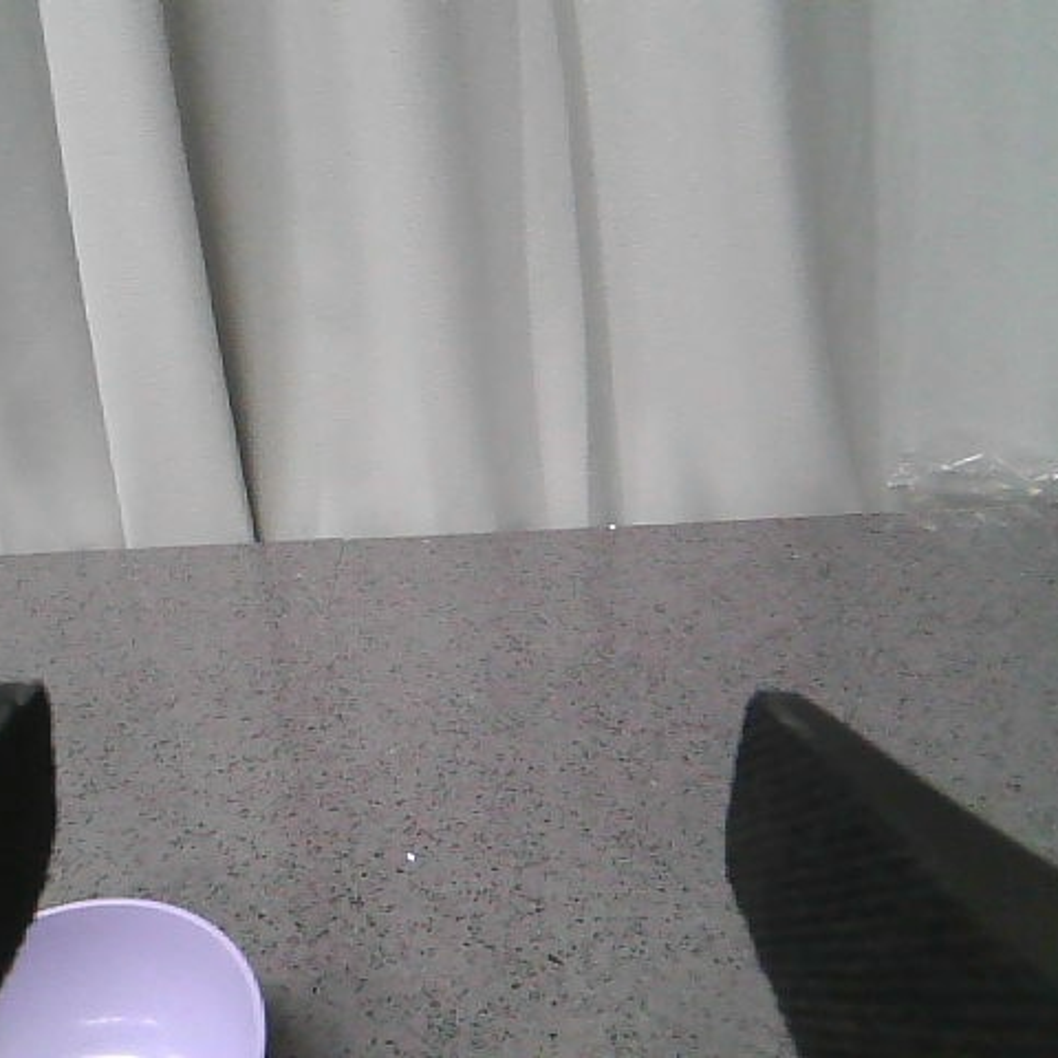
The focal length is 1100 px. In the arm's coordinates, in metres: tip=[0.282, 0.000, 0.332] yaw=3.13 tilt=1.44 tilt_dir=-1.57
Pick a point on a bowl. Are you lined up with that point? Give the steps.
Bowl: at (126, 979)
Going straight down, the gripper lands: below the picture
Offset right in the picture ≈ -0.125 m
Offset up in the picture ≈ 0.176 m
Picture right, in the arm's axes = (cos(yaw), sin(yaw)) = (cos(3.13), sin(3.13)) = (-1.000, 0.012)
Picture up, in the arm's axes = (-sin(yaw), cos(yaw)) = (-0.012, -1.000)
Move = offset right · picture right + offset up · picture up = -0.125 · (-1.000, 0.012) + 0.176 · (-0.012, -1.000) = (0.123, -0.177) m
Goal = tip + move = (0.282, 0.000) + (0.123, -0.177) = (0.405, -0.177) m
Length of the move = √(0.123² + (-0.177)²) = 0.216 m
Lined up (within 0.02 m)? 0.216 ≥ 0.02, so no
